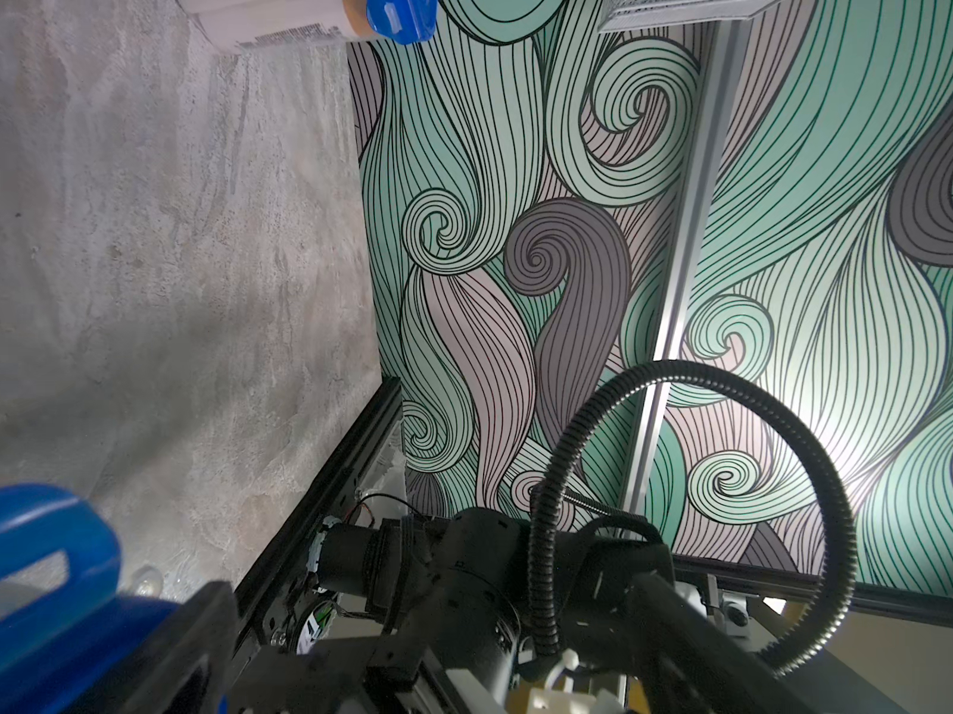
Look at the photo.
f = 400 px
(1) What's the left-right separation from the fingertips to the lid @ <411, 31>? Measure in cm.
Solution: 1.0 cm to the left or so.
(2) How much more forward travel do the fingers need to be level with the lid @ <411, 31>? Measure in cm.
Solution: Around 22.8 cm to go.
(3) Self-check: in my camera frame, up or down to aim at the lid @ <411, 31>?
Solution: Up, as the camera sees it.
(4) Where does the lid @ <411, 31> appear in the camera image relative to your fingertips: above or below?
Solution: In the camera image, the lid @ <411, 31> is above the fingertips.
